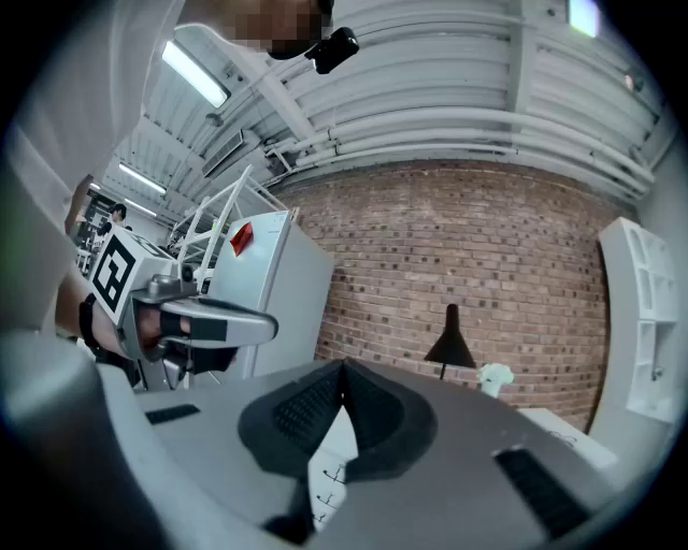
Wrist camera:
which nearer the distant lamp at x=453, y=342 or the point at x=348, y=189: The distant lamp at x=453, y=342
which nearer the point at x=445, y=171 or the point at x=439, y=285: The point at x=439, y=285
which nearer the point at x=392, y=157 or the point at x=445, y=225: The point at x=445, y=225
camera-to-point at x=233, y=228 distance: 82.1 cm
